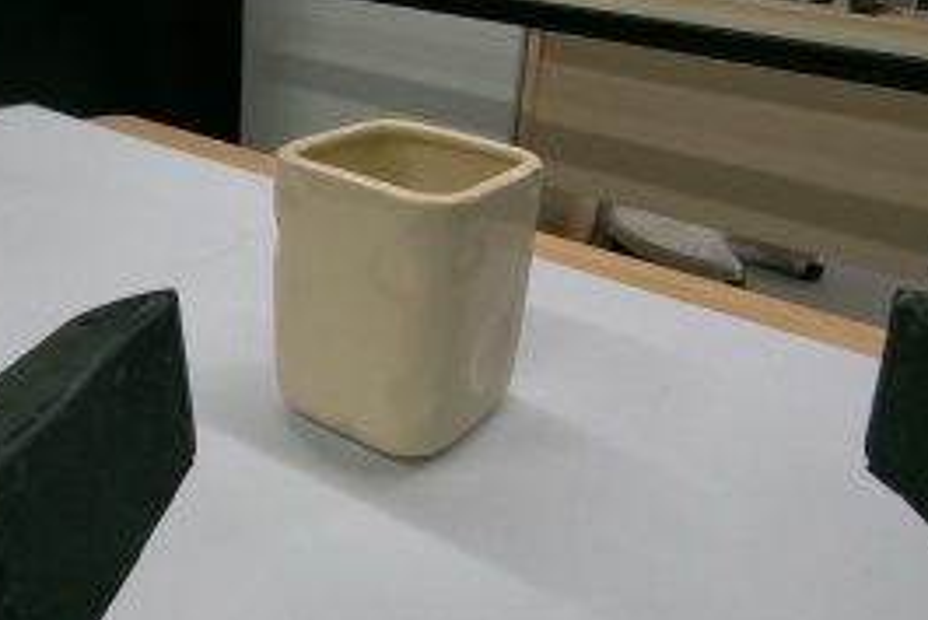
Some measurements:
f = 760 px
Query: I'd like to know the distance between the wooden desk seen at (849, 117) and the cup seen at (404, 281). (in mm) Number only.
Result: 1226
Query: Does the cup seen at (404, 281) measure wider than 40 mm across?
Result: Yep
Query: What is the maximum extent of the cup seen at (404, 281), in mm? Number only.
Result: 135
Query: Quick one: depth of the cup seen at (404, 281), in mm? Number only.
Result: 247
